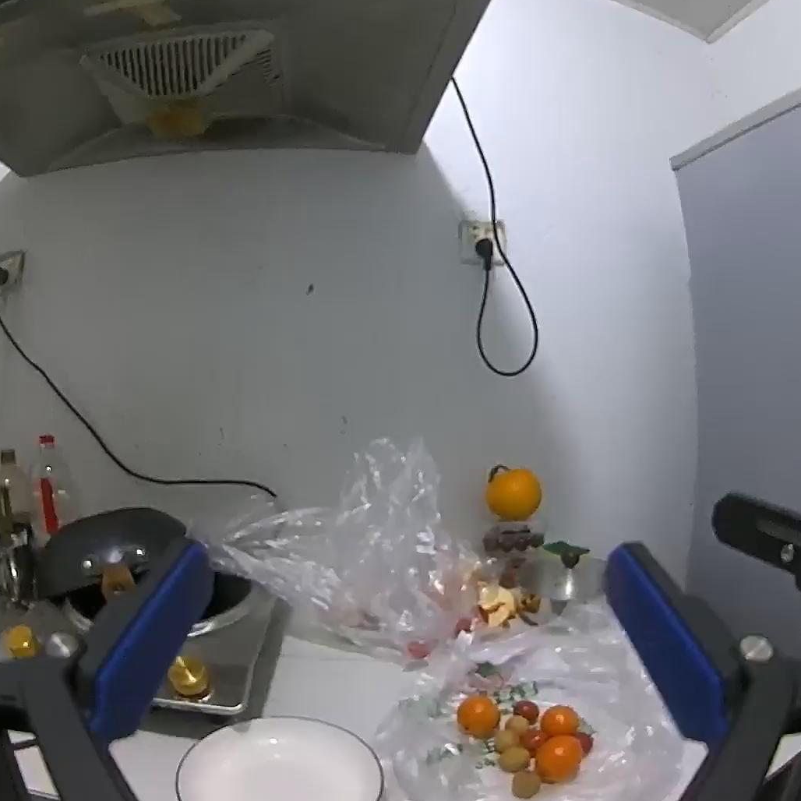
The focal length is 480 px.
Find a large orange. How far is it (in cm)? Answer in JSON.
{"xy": [513, 493], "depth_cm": 78.3}
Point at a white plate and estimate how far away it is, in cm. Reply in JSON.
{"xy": [270, 785], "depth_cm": 31.3}
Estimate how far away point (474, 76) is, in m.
0.887
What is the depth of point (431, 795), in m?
0.309
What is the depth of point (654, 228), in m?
0.976
